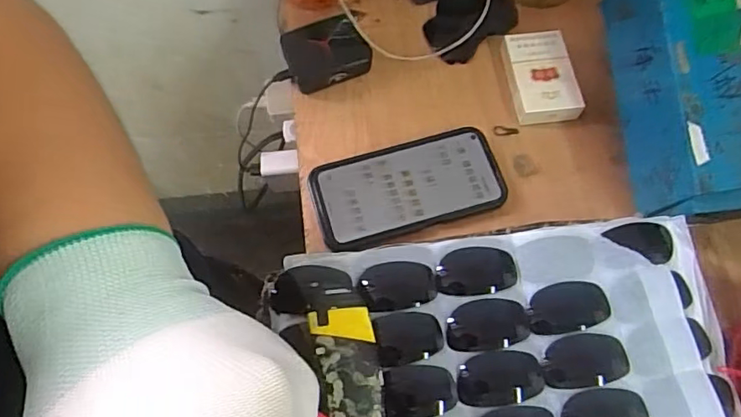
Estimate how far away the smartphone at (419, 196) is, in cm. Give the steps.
Edge pixels: (316, 215), (495, 160)
True size across the view ≈ 16.6 cm
Size in pixels = sqrt((495 - 316)^2 + (215 - 160)^2) = 187 px
Focal length ≈ 550 px
Distance from the camera = focal length * true size / size in pixels = 550 * 16.6 / 187 = 48.8 cm
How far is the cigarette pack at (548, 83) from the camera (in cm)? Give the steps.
Edge pixels: (532, 32), (553, 122)
True size across the view ≈ 8.9 cm
Size in pixels = sqrt((553 - 532)^2 + (122 - 32)^2) = 92 px
Distance from the camera = focal length * true size / size in pixels = 550 * 8.9 / 92 = 53.2 cm
